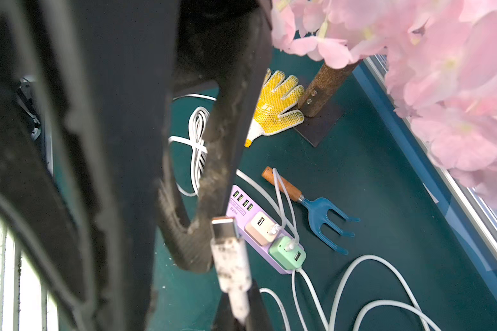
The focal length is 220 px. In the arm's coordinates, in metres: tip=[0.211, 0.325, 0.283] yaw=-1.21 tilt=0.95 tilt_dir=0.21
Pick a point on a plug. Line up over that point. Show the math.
Plug: pixel (262, 229)
Going straight down, the gripper lands at: (237, 294)
Error right in the picture: about 0.091 m
Error up in the picture: about 0.086 m
Picture right, in the arm's axes = (cos(yaw), sin(yaw)) = (cos(-1.21), sin(-1.21)) = (0.353, -0.936)
Picture up, in the arm's axes = (-sin(yaw), cos(yaw)) = (0.936, 0.353)
Move = error right * picture right + error up * picture up = 0.091 * (0.353, -0.936) + 0.086 * (0.936, 0.353) = (0.113, -0.055) m
New position = tip + move = (0.211, 0.325) + (0.113, -0.055) = (0.324, 0.270) m
Length of the move = sqrt(0.113^2 + (-0.055)^2) = 0.126 m
Lined up before moving (within 0.02 m)? 0.126 >= 0.02, so no
